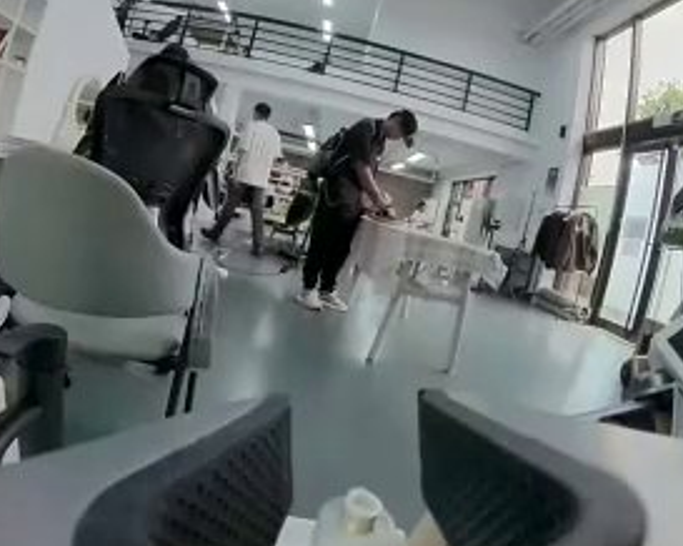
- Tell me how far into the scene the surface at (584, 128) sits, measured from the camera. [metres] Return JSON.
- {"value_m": 4.615}
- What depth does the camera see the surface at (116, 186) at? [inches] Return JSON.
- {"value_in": 20.1}
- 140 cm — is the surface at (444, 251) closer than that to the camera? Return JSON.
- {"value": false}
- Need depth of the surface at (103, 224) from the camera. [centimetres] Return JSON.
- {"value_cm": 53.5}
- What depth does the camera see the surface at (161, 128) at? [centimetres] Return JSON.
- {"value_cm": 111.6}
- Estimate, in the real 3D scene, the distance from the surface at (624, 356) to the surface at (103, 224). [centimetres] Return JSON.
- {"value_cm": 404.6}
